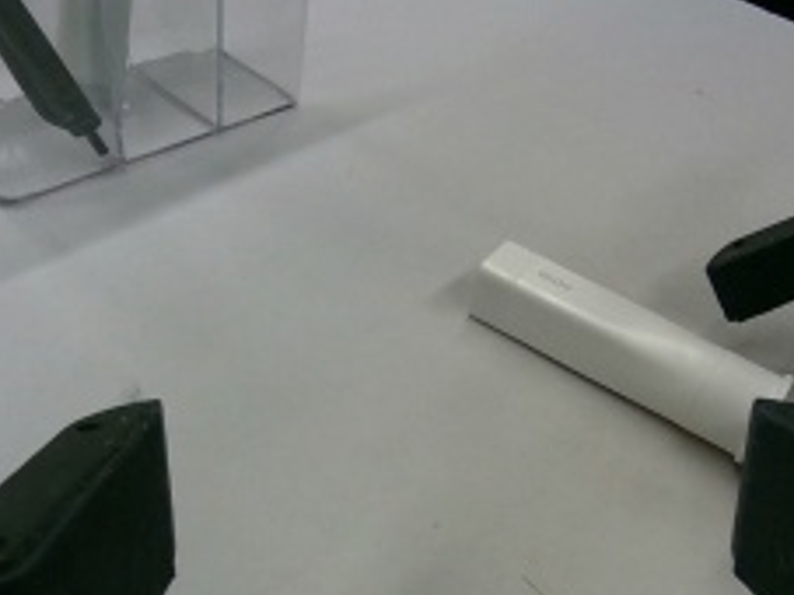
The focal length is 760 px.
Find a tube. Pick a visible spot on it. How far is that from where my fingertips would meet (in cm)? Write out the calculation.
Where the fingertips would meet: at (459, 439), depth: about 11.4 cm
Tube: at (624, 341), depth: about 20.7 cm
Ahead = object depth - fingertip depth = 20.7 - 11.4 = 9.3 cm
Right of the fingertips: about 5.3 cm
Down from the fingertips: about -2.1 cm
Straight-line distance = sqrt(ahead^2 + right^2 + down^2) = sqrt(9.3^2 + 5.3^2 + (-2.1)^2) = 10.9 cm
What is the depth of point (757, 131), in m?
0.36
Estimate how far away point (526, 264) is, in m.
0.22
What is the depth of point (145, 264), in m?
0.23
